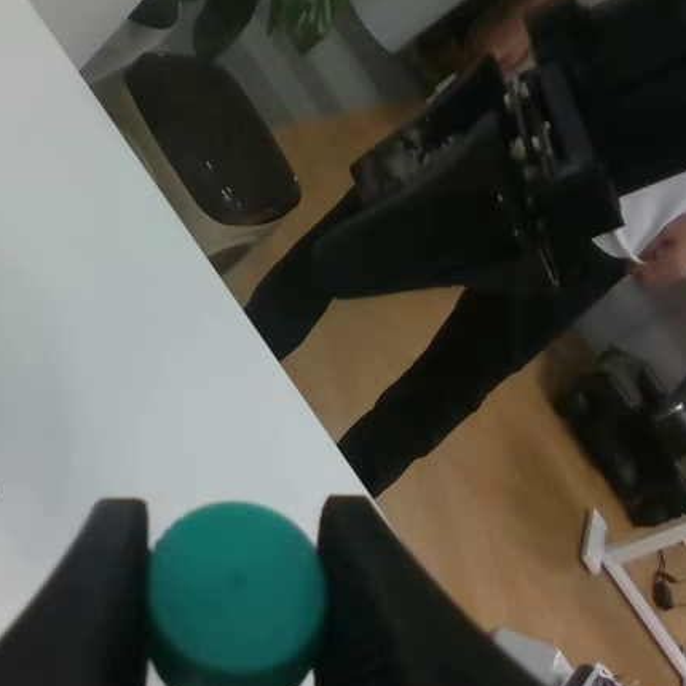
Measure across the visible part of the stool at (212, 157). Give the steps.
Actual size ≈ 31.3 cm
Endpoints: (143, 55), (266, 235)
Size in the image = √((266 − 143)² + (235 − 55)²) = 218 px
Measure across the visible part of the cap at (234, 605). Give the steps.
Actual size ≈ 1.9 cm
Endpoints: (149, 605), (326, 605)
Size in the image = 326 − 149 = 177 px
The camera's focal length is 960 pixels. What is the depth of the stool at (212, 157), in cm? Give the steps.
Depth = focal length × actual size / size in the image = 960 × 31.3 / 218 = 137.8 cm
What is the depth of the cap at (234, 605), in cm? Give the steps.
Depth = focal length × actual size / size in the image = 960 × 1.9 / 177 = 10.3 cm
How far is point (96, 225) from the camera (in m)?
0.632
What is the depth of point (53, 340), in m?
0.542
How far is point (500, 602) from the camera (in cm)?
202.0
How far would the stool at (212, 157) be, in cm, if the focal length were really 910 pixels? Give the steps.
Depth = focal length × actual size / size in the image = 910 × 31.3 / 218 = 130.7 cm
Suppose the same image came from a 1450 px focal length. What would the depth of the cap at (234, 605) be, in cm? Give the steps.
Depth = focal length × actual size / size in the image = 1450 × 1.9 / 177 = 15.6 cm
